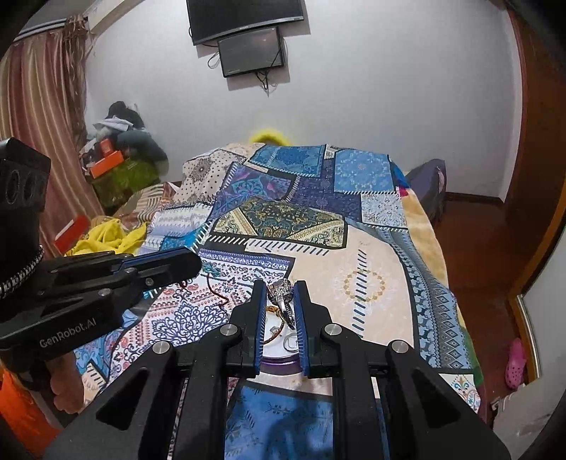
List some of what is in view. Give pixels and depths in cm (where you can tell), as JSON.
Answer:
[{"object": "purple-rimmed jewelry tin", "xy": [279, 354], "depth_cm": 18.1}, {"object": "silver ring", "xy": [281, 299]}, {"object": "bed", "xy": [371, 255], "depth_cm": 30.1}]

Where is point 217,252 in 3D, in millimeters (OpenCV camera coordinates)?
(-100, 32, 364)

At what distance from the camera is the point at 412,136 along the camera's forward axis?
1144 millimetres

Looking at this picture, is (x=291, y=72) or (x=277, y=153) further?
(x=291, y=72)

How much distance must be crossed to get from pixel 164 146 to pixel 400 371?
6.378ft

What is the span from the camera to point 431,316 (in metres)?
0.193

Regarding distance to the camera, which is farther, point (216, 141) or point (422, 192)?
point (216, 141)

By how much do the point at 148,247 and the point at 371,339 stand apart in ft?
1.985

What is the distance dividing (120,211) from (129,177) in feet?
1.624

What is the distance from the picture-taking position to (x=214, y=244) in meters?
0.378

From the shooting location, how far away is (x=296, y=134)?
134.1 centimetres

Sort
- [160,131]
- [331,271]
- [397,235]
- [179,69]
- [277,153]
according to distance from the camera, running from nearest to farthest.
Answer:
[331,271] → [397,235] → [277,153] → [179,69] → [160,131]

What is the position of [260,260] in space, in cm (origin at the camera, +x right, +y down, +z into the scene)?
(-2.2, 4.0, 33.3)

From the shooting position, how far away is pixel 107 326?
7.0 cm

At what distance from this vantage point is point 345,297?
0.246 metres

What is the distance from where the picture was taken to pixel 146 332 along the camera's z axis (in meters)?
0.231

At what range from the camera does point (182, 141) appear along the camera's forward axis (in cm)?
150.3

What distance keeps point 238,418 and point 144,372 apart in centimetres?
15.9
